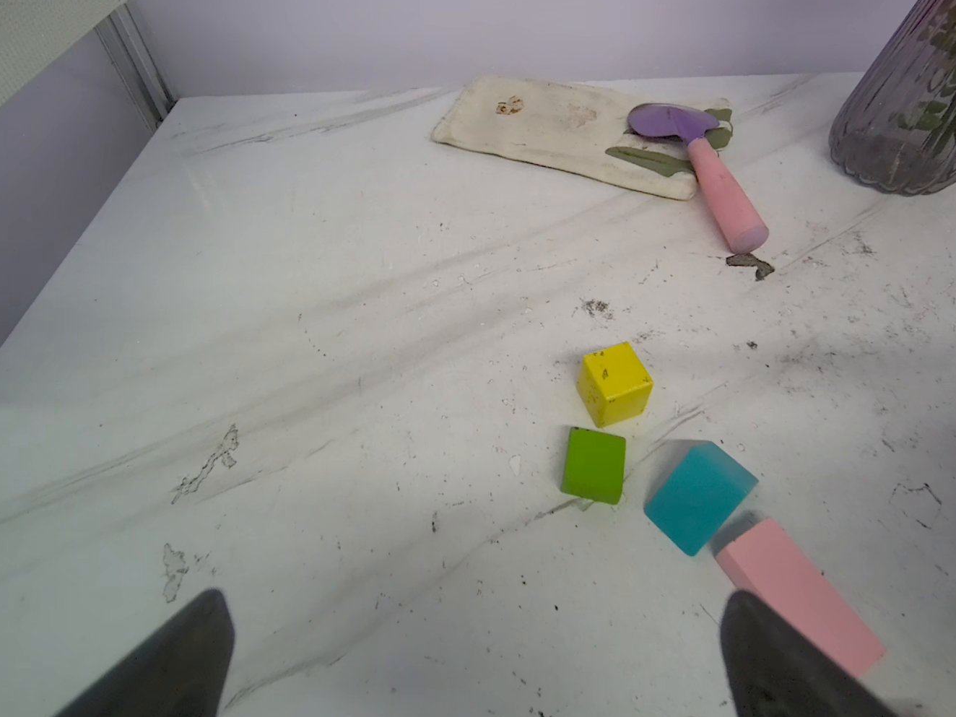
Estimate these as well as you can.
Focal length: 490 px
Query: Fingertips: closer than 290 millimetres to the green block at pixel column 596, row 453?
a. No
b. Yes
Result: b. Yes
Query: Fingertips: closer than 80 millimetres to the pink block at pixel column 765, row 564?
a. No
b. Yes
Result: a. No
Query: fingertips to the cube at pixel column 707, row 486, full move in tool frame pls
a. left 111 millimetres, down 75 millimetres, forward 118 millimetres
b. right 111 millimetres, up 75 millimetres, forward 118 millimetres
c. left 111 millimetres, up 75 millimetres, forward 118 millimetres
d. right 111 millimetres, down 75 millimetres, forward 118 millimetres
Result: d. right 111 millimetres, down 75 millimetres, forward 118 millimetres
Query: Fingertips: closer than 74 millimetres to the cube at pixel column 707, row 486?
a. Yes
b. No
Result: b. No
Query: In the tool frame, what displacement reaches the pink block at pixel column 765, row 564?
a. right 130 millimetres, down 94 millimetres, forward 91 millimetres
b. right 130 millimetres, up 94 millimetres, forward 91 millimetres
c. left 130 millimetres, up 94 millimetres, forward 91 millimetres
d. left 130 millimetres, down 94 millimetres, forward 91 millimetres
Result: a. right 130 millimetres, down 94 millimetres, forward 91 millimetres
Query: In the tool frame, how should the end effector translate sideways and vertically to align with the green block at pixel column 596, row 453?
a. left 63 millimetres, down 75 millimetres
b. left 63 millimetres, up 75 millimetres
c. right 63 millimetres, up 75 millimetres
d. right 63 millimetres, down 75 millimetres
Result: d. right 63 millimetres, down 75 millimetres
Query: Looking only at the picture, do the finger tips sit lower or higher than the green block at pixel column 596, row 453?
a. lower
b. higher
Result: a. lower
